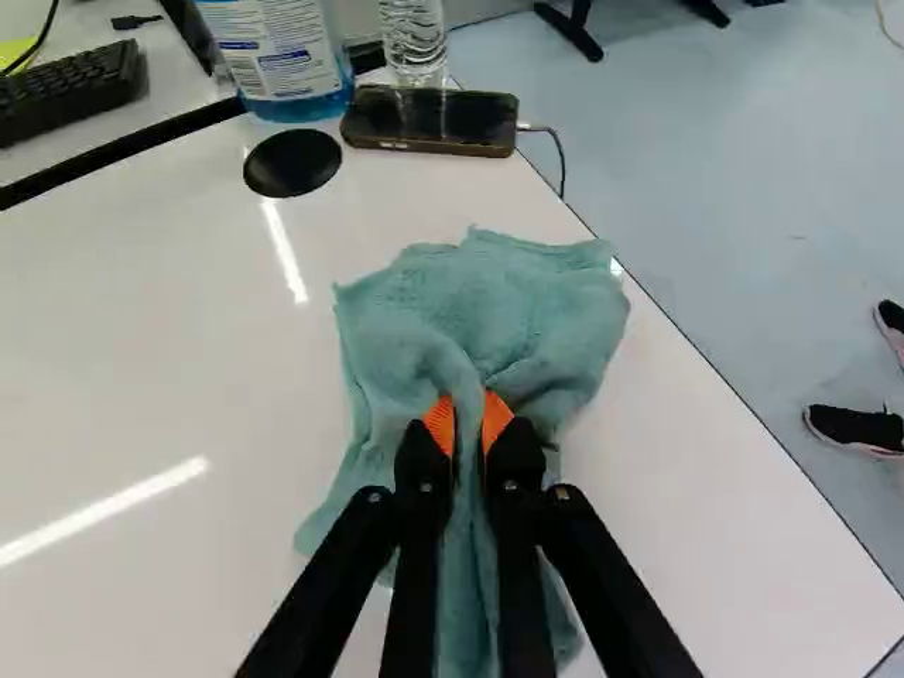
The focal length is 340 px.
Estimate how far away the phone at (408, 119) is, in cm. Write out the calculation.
Physical size ≈ 16.1 cm
Opposite edges: (346, 115), (516, 126)
Size in pixels = √((516 − 346)² + (126 − 115)²) = 170 px
Distance = focal length × physical size ÷ size in pixels = 340 × 16.1 ÷ 170 = 32.2 cm
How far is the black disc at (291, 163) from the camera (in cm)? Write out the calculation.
Physical size ≈ 9.0 cm
Opposite edges: (244, 179), (339, 147)
Size in pixels = √((339 − 244)² + (179 − 147)²) = 100 px
Distance = focal length × physical size ÷ size in pixels = 340 × 9.0 ÷ 100 = 30.6 cm
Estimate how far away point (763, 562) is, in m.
0.18
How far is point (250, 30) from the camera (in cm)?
25.9
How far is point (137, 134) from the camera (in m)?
0.33
